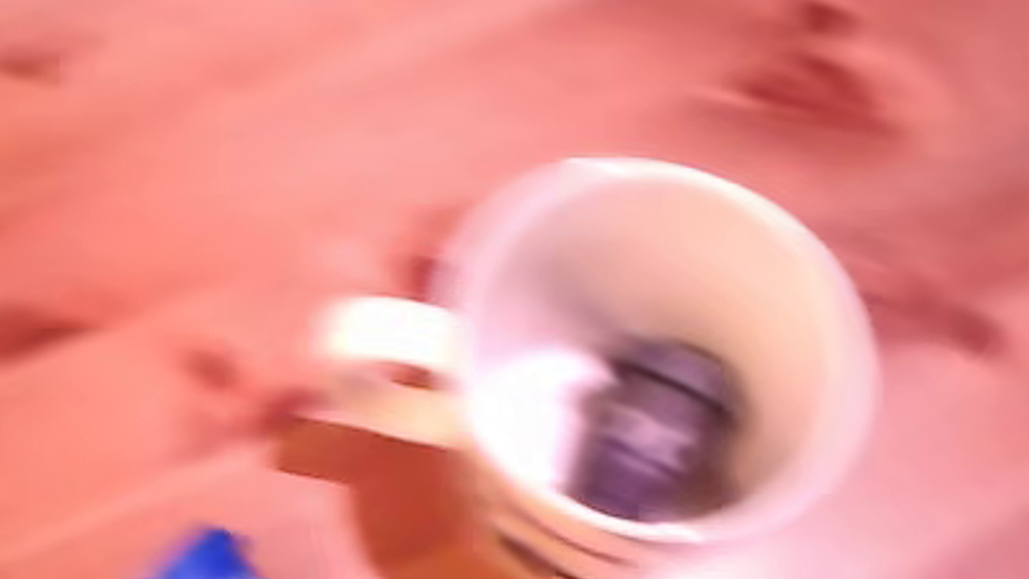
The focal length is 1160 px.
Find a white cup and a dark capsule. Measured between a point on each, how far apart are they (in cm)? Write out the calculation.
White cup: pixel (593, 252), depth: about 27.0 cm
Dark capsule: pixel (657, 427), depth: about 27.5 cm
Gap across the image: about 4.4 cm
Depth gap = 27.5 - 27.0 = 0.5 cm
Distance = sqrt(gap across the image^2 + depth gap^2) = sqrt(4.4^2 + 0.5^2) = 4.4 cm
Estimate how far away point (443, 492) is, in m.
0.307
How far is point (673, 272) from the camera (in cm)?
27.1
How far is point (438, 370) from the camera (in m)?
0.248
